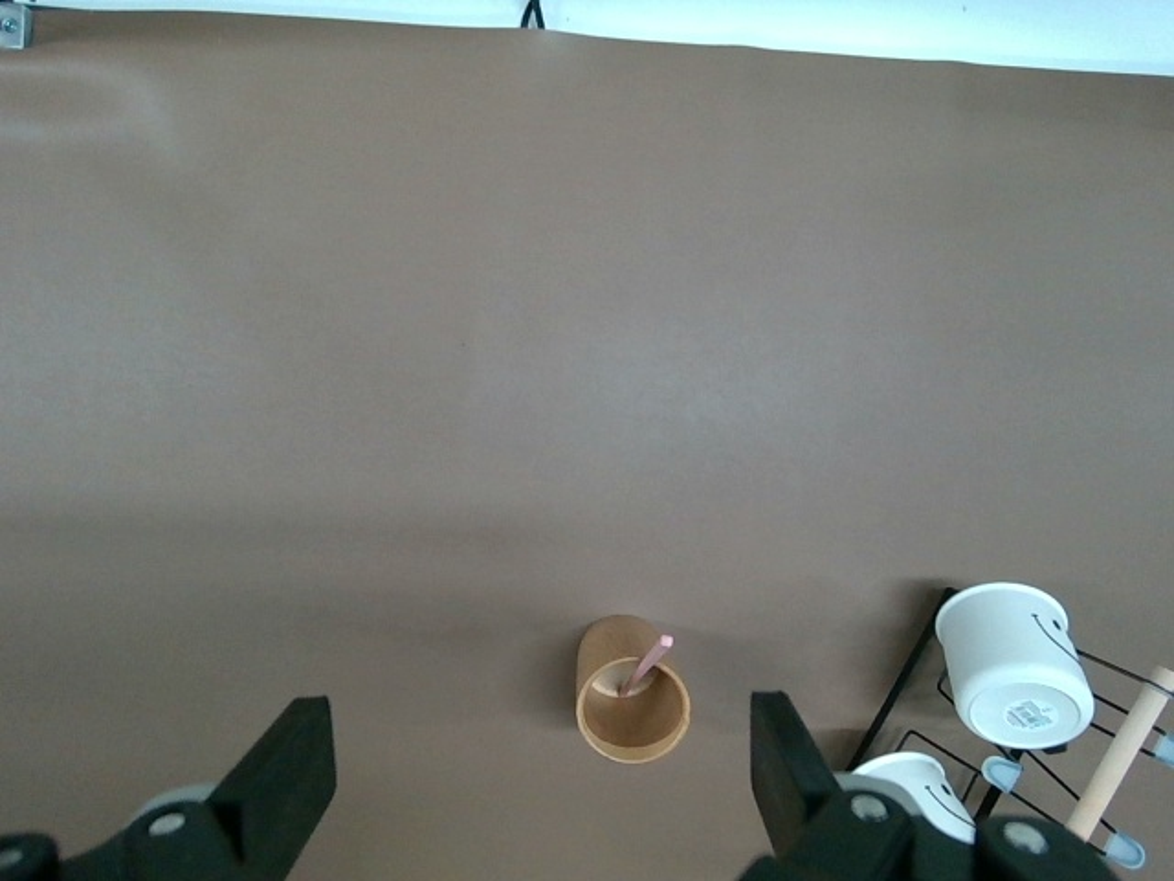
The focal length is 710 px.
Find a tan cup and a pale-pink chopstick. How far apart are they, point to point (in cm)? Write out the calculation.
Tan cup: at (633, 729), depth ≈ 56.2 cm
Pale-pink chopstick: at (663, 646), depth ≈ 49.8 cm
Offset in the image plane ≈ 8.6 cm
Depth offset = 56.2 − 49.8 = 6.4 cm
Distance = √(offset in the image plane² + depth offset²) = √(8.6² + 6.4²) = 10.7 cm
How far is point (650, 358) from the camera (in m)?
0.637
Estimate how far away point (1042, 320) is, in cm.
64.3
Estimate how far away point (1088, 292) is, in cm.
64.3
